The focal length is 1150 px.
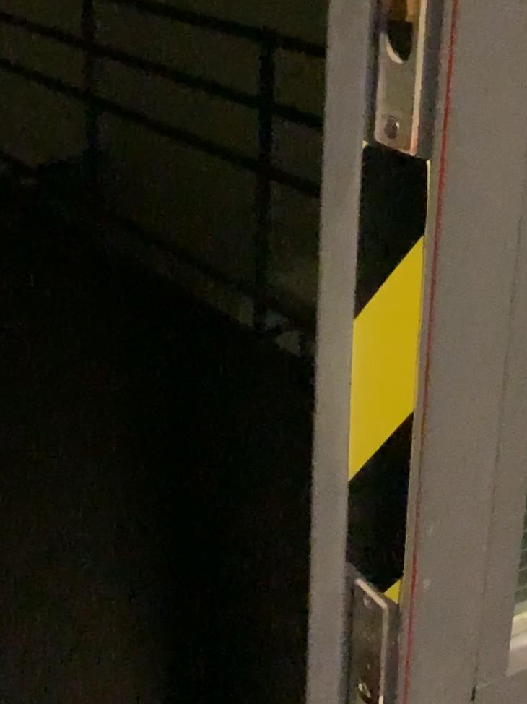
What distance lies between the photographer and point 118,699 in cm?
206

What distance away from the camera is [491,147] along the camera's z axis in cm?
52

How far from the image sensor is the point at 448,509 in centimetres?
59

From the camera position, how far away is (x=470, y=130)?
0.52 meters

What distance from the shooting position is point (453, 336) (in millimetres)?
553

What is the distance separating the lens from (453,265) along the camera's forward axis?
0.54 metres

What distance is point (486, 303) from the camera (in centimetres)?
54

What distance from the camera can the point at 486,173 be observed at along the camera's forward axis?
524 mm

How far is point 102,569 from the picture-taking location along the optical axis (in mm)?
2376

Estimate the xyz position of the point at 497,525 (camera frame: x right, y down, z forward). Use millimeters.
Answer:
(116, 85, 603)
